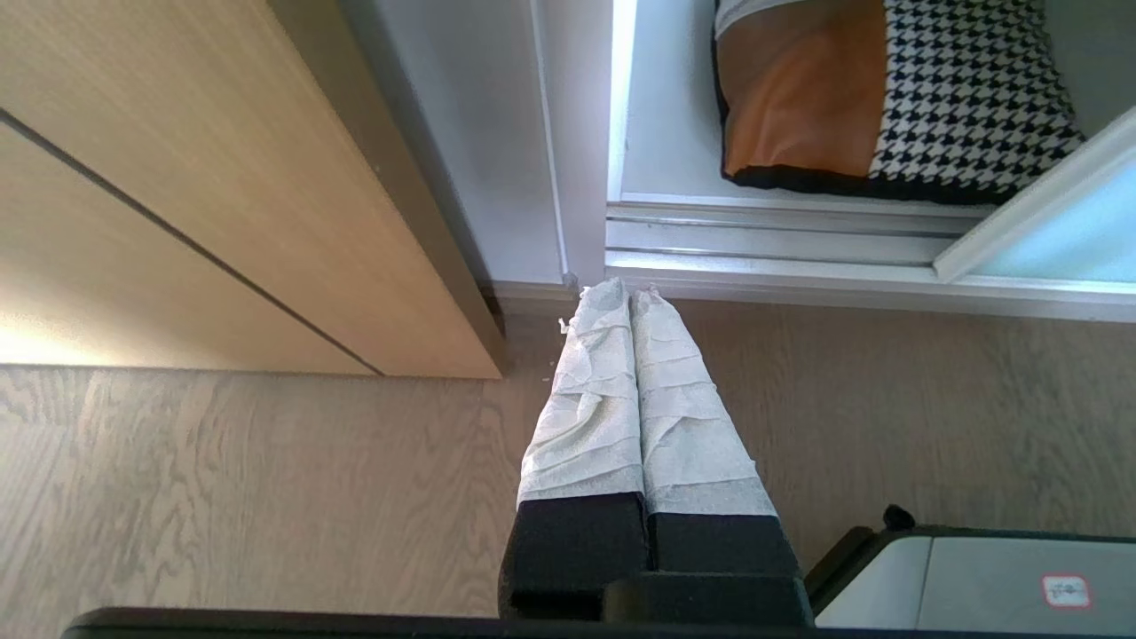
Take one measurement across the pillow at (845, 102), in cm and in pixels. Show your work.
Real span: about 37.3 cm
Edge pixels: (719, 102), (1069, 102)
Span in the image = 1069 - 719 = 350 px
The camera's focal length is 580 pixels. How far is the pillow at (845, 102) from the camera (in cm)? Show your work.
Distance from the camera = focal length * real span / span in the image = 580 * 37.3 / 350 = 61.8 cm
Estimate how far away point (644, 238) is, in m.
0.712
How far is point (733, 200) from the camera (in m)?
0.716
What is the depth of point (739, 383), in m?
0.719
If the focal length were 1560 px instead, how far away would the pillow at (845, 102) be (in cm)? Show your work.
Distance from the camera = focal length * real span / span in the image = 1560 * 37.3 / 350 = 166.3 cm
